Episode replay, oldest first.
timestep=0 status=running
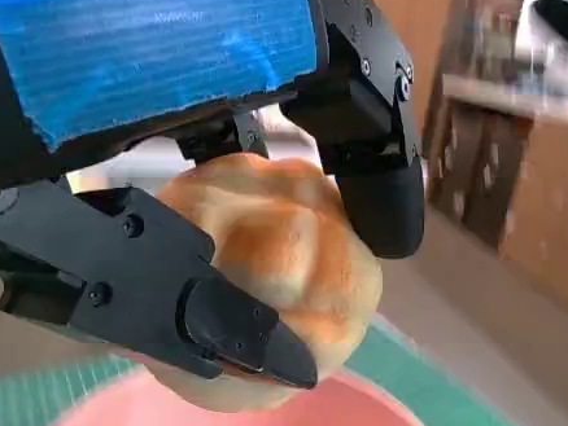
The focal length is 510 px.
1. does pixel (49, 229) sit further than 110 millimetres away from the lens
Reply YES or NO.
NO
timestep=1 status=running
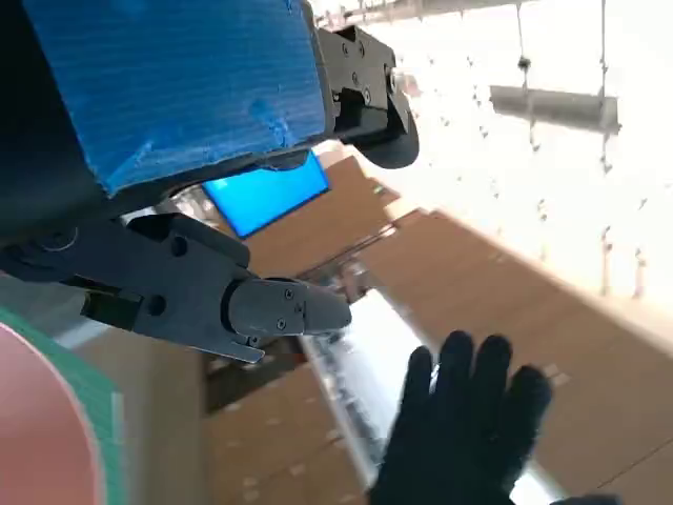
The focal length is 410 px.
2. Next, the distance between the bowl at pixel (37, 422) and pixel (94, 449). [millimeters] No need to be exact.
44
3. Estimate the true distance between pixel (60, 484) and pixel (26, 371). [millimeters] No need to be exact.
80
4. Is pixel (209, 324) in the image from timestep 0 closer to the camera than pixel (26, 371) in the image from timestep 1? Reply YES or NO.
YES
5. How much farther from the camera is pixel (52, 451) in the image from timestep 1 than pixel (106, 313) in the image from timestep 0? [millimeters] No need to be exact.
201
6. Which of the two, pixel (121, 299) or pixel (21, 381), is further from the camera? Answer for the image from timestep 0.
pixel (21, 381)
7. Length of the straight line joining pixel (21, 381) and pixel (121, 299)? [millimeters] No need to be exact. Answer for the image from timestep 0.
375
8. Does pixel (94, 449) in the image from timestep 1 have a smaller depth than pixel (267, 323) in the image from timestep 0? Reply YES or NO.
NO
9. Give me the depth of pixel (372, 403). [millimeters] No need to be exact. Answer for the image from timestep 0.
281
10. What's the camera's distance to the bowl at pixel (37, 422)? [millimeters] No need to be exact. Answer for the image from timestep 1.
288
